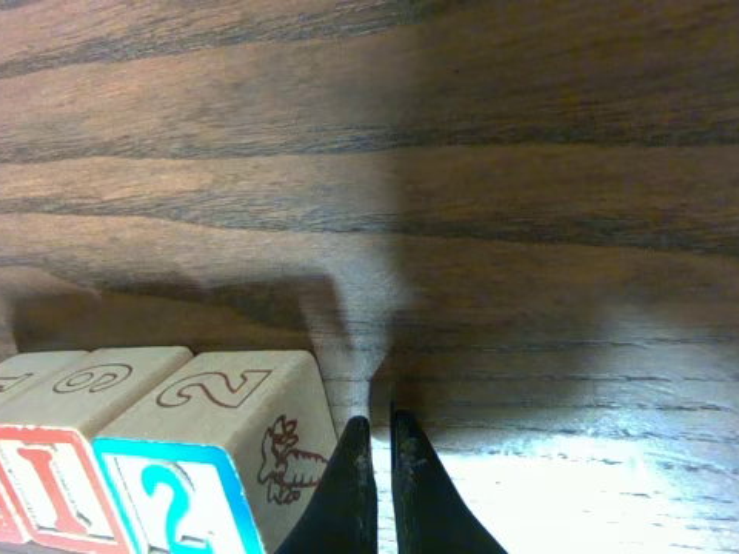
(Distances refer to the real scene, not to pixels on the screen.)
How far is pixel column 725, row 530 to pixel column 19, row 425? Reply in plain English.

12.5 centimeters

So how far away from us is pixel column 19, row 425 in this picture? Reply in plain English.

I'd say 9.0 centimeters.

Along the viewing direction, how far away is pixel column 330, row 74? Reply in plain English.

I'd say 8.0 centimeters.

